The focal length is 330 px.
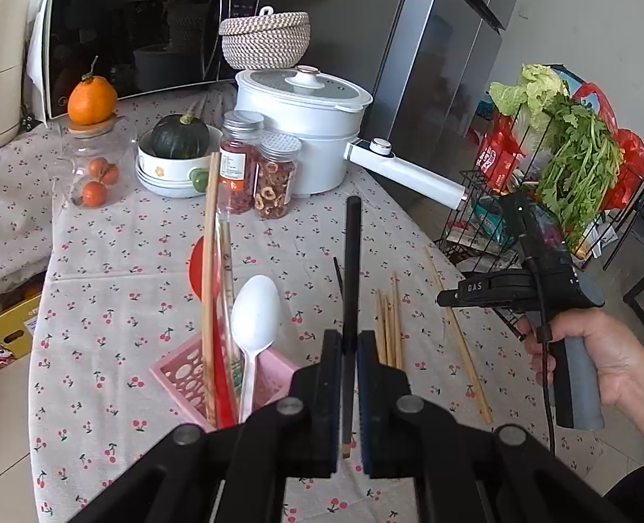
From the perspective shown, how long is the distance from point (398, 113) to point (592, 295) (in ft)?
2.01

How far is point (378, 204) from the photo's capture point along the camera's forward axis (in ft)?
1.96

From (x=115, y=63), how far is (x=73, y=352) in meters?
0.48

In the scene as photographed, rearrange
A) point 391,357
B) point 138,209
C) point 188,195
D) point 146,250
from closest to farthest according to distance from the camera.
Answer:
point 391,357, point 146,250, point 138,209, point 188,195

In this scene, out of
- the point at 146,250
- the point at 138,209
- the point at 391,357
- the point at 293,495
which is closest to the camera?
the point at 293,495

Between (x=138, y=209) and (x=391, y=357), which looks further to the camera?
(x=138, y=209)

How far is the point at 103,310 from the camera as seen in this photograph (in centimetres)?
31.3

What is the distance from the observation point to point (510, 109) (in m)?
0.42

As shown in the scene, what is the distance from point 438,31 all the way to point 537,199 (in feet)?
1.62

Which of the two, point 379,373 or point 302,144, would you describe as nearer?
point 379,373

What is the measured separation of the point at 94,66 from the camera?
0.39m

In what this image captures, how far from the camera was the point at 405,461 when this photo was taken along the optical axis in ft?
0.21

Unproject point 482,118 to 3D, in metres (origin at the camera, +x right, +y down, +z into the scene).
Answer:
(1.277, -1.159, 2.278)

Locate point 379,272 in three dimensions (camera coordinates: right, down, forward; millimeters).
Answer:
(80, 15, 464)

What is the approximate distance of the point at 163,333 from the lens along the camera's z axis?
32.0 centimetres

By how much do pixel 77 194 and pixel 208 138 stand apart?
23.9 centimetres

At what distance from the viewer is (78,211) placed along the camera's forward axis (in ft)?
1.35

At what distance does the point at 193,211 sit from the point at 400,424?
0.47 metres

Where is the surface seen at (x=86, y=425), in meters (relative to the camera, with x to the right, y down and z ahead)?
(-0.219, 0.149, 0.220)

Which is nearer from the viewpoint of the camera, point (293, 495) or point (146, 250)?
point (293, 495)

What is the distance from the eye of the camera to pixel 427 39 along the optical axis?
0.58m

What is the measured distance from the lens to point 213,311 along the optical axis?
217 mm

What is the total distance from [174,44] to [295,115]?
330 mm
